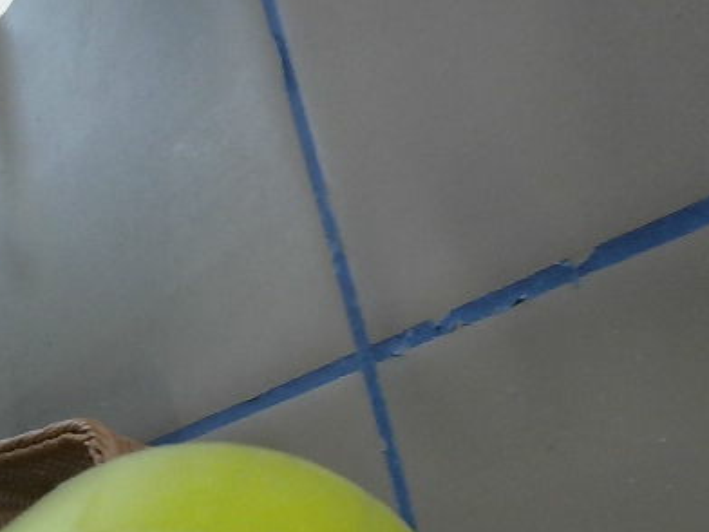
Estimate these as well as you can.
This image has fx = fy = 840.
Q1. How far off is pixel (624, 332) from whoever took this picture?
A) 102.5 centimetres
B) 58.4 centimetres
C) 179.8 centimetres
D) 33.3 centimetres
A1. D

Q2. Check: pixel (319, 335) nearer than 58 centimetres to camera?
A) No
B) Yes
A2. B

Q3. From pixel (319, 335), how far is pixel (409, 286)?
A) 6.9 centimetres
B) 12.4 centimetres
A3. A

